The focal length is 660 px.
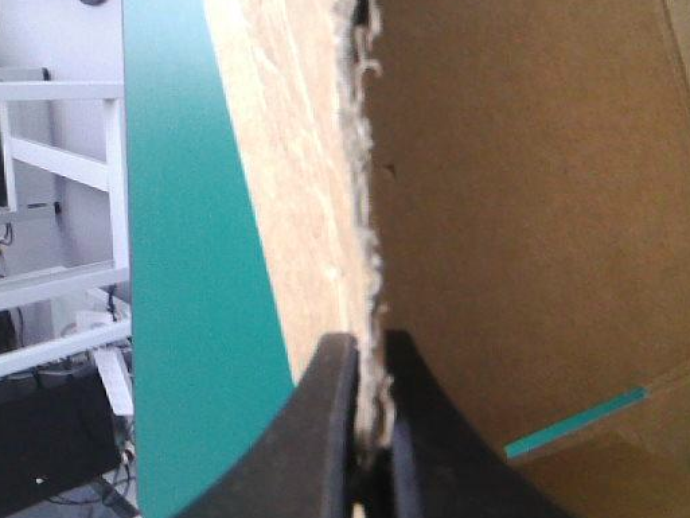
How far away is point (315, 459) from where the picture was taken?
7.9 cm

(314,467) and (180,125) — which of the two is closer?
(314,467)

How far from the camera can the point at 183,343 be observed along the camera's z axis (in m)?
0.556

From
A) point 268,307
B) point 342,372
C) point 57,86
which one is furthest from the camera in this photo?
point 57,86

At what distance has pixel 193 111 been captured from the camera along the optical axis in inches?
18.75

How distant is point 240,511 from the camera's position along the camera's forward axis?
6.8cm

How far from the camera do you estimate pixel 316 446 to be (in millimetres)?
82

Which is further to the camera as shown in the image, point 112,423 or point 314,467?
point 112,423

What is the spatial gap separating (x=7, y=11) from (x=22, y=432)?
1.614m

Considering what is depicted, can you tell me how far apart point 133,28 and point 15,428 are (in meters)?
2.087

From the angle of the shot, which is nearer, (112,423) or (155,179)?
(155,179)

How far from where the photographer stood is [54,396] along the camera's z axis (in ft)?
7.578

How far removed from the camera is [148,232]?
56.4cm

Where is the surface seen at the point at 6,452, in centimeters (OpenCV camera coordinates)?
(-108.3, 61.6, 225.2)

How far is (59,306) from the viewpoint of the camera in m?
2.633

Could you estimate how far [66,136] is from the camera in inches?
93.07

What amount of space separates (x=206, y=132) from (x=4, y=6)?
2682 mm

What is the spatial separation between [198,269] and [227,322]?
0.049m

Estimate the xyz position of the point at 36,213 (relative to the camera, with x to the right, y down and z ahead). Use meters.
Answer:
(-1.163, -0.177, 2.571)

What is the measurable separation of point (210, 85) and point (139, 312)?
0.244 meters

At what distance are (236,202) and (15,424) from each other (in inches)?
83.46

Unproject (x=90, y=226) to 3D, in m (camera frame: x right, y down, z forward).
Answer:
(-0.885, -0.116, 2.362)

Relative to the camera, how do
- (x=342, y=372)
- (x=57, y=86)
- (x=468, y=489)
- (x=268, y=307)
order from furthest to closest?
1. (x=57, y=86)
2. (x=268, y=307)
3. (x=342, y=372)
4. (x=468, y=489)
